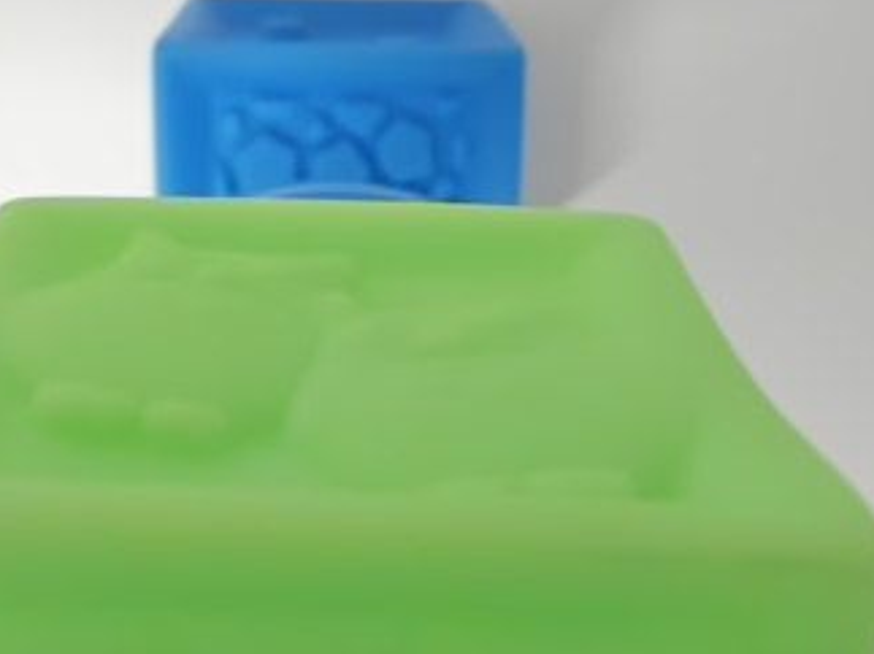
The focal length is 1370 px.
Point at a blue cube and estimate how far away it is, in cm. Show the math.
Pixel: (345, 106)
Endpoints: (155, 96), (523, 101)
Size in the image = √((523 - 155)² + (101 - 96)²) = 368 px
True size ≈ 5.3 cm
Distance from the camera = focal length · true size / size in the image = 1370 · 5.3 / 368 = 19.7 cm
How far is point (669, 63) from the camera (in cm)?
24.7
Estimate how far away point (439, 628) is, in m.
0.073
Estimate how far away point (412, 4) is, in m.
0.240
